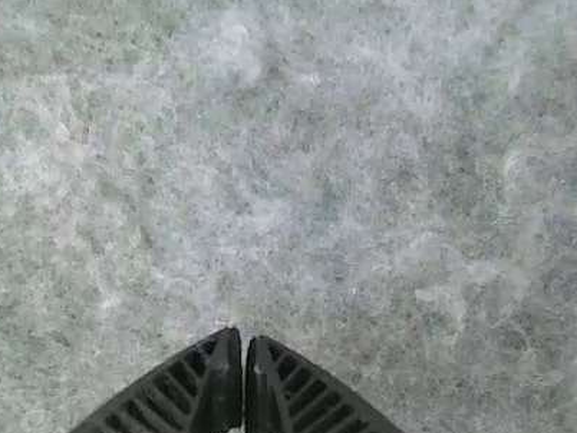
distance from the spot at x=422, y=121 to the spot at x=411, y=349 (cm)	5.1
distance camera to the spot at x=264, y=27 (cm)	14.8
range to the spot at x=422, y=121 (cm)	14.7
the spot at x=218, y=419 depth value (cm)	11.4
